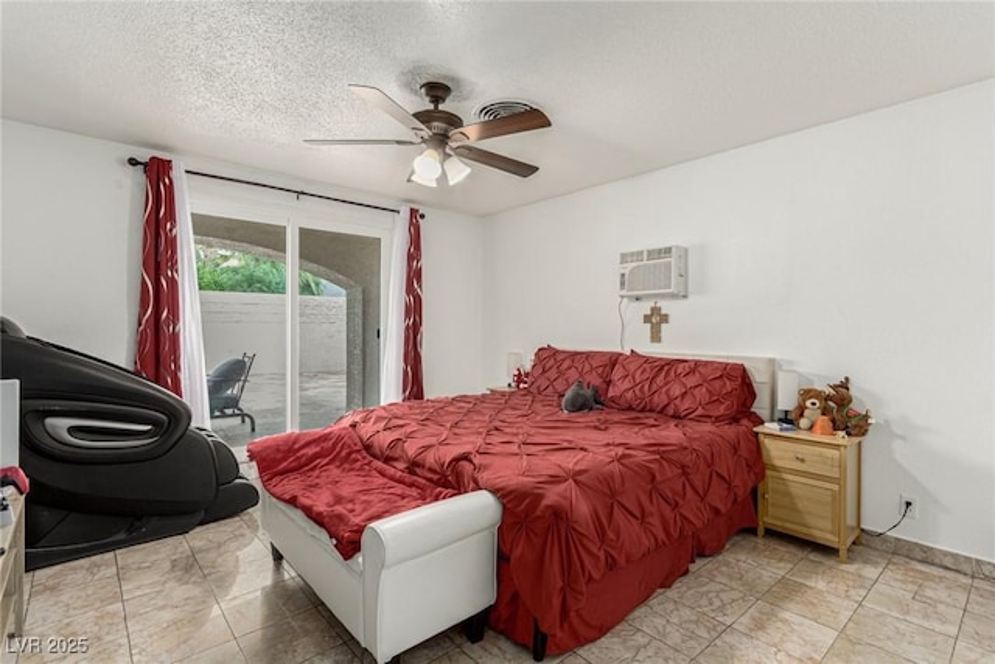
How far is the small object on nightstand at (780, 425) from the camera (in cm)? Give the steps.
Edge pixels: (763, 423), (796, 429)
Real span: about 19.6 cm
Span in pixels = sqrt((796 - 763)^2 + (429 - 423)^2) = 34 px
Focal length: about 490 px
Distance = focal length * real span / span in pixels = 490 * 19.6 / 34 = 282.5 cm
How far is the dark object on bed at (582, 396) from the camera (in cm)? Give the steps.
Edge pixels: (560, 403), (604, 403)
Real span: about 29.5 cm
Span in pixels = 604 - 560 = 44 px
Distance = focal length * real span / span in pixels = 490 * 29.5 / 44 = 328.5 cm
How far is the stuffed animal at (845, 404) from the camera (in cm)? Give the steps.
Edge pixels: (834, 382), (861, 437)
Real span: about 33.4 cm
Span in pixels = sqrt((861 - 834)^2 + (437 - 382)^2) = 61 px
Distance = focal length * real span / span in pixels = 490 * 33.4 / 61 = 268.3 cm
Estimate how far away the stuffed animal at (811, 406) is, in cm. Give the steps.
Edge pixels: (809, 387), (809, 430)
Real span: about 24.3 cm
Span in pixels = 430 - 387 = 43 px
Distance = focal length * real span / span in pixels = 490 * 24.3 / 43 = 276.9 cm
